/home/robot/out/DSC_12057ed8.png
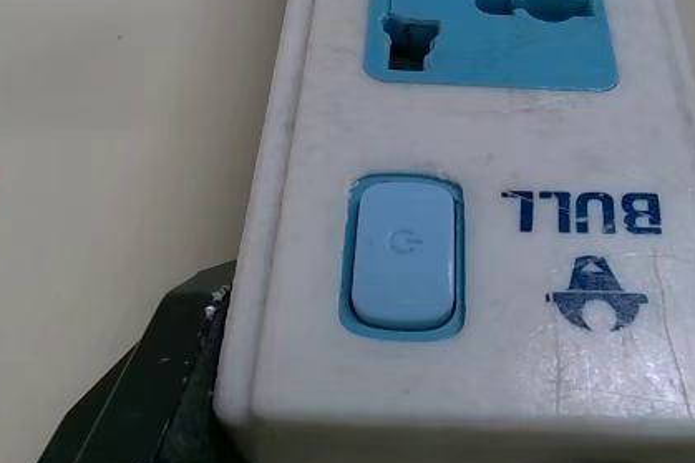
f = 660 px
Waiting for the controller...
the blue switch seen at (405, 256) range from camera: 71 millimetres
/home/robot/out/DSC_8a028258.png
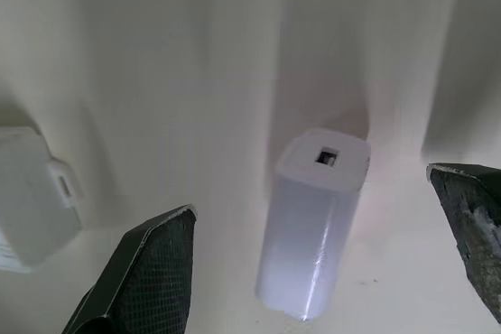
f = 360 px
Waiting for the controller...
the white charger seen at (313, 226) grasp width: 21 millimetres
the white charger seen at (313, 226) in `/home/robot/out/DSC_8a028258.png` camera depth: 90 millimetres
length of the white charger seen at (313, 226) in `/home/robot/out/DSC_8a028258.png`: 55 millimetres
